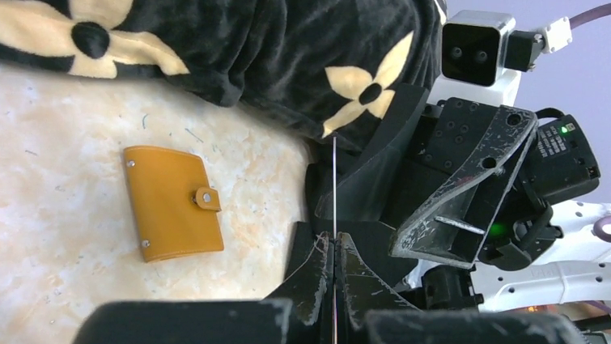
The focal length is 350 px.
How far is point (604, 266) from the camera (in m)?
0.428
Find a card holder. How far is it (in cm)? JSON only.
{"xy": [176, 201], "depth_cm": 31.8}
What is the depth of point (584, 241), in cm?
34.7
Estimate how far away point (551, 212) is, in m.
0.306
